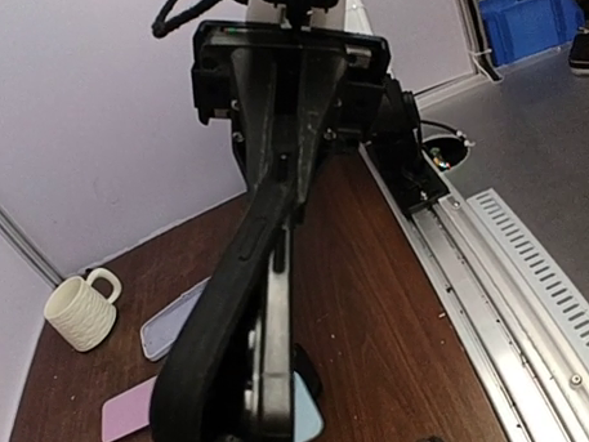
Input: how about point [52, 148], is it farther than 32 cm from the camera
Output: yep
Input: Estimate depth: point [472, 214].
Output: 49.7 cm
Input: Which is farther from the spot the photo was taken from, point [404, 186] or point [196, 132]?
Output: point [196, 132]
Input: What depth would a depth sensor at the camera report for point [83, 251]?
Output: 89.6 cm
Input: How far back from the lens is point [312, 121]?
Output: 18.0 cm
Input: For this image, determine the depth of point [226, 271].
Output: 10.5 cm
